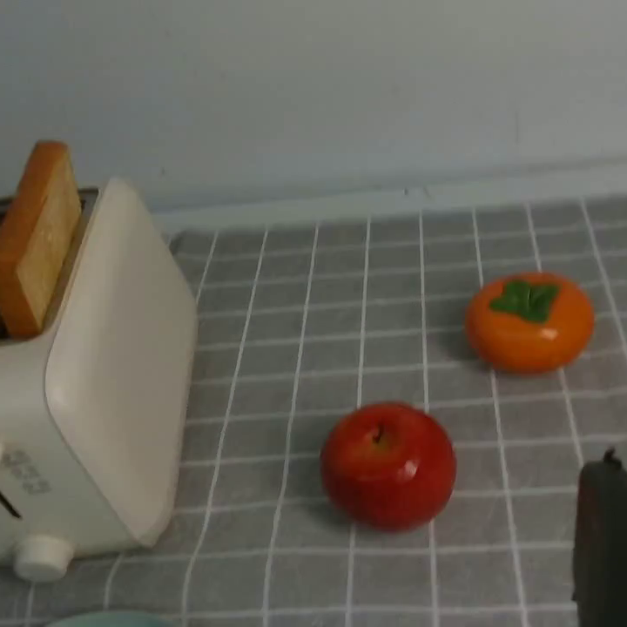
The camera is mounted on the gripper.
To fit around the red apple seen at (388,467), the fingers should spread 8 cm.
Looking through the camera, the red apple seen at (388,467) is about 44 cm away.
